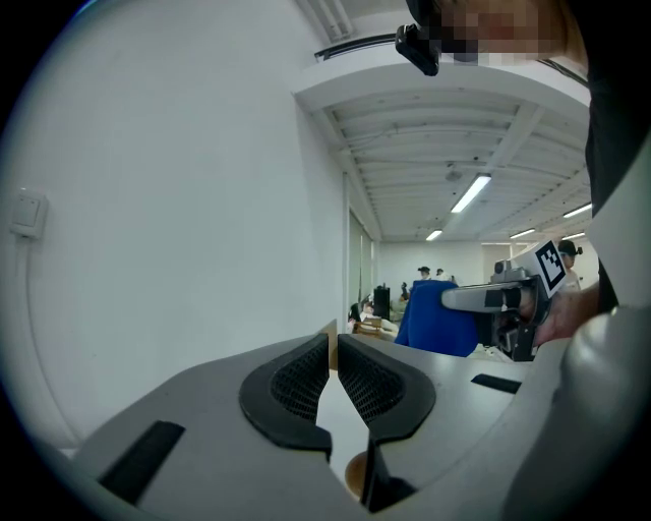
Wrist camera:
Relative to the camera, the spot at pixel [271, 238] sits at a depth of 70.0 cm.
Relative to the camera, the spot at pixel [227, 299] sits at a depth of 47.9 cm.
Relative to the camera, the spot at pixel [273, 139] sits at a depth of 66.5 cm.
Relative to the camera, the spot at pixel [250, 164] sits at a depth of 55.8 cm.
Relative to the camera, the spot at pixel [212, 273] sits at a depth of 43.2 cm.
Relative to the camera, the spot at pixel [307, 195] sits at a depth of 101.4 cm.
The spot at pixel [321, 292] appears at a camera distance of 120.4 cm.
